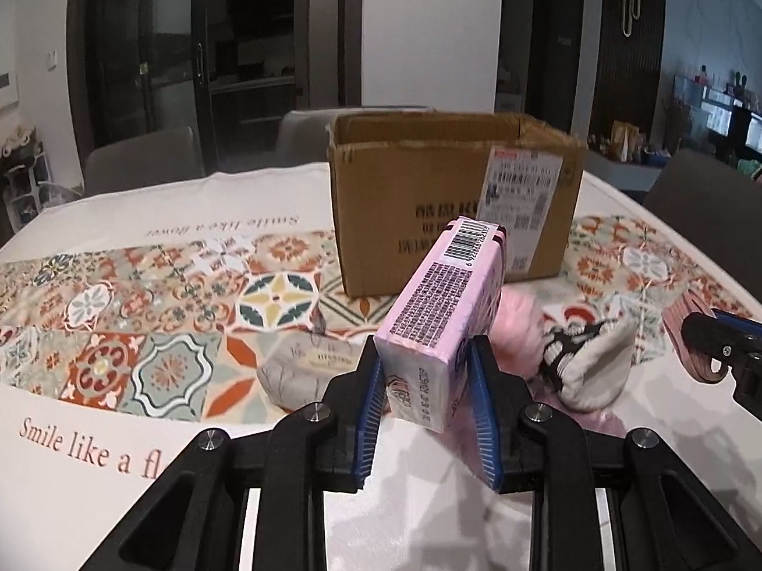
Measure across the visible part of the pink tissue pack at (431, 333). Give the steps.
Real span ≈ 8.3 cm
Endpoints: (396, 414), (480, 221)
Apparent span = √((480 - 396)² + (414 - 221)²) = 210 px
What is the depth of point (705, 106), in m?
2.296
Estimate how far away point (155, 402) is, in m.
0.208
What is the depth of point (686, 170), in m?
0.539
